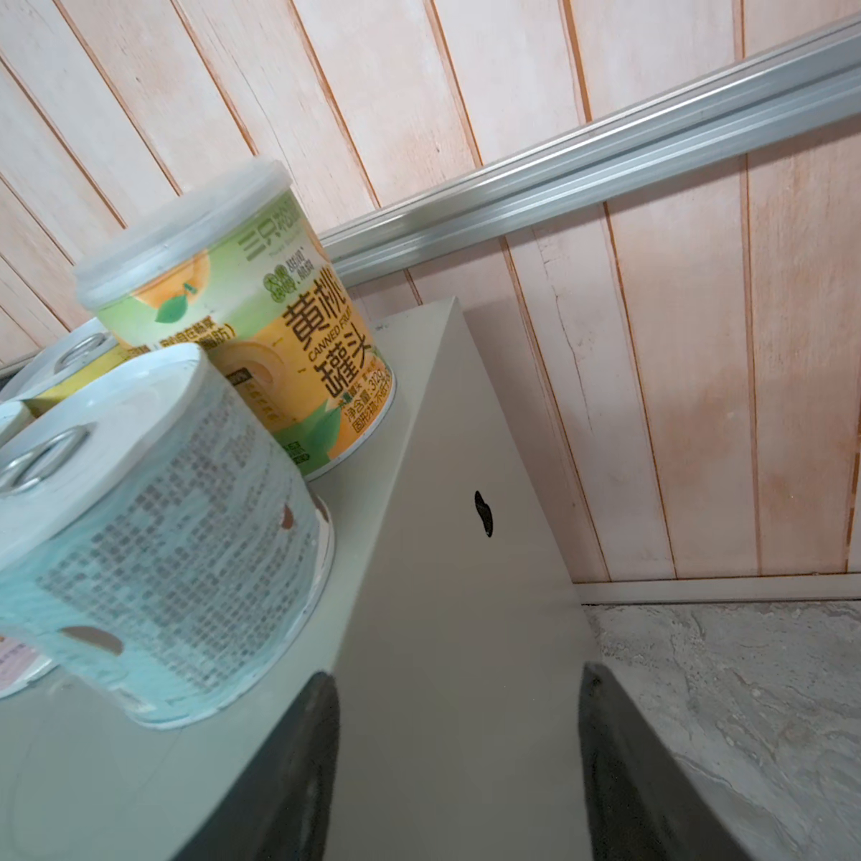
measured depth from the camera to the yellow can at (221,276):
0.137 metres
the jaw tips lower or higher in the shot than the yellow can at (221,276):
lower
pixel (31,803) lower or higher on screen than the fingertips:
lower
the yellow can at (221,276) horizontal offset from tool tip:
0.063 metres to the left
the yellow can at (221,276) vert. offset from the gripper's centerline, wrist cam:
0.061 metres up
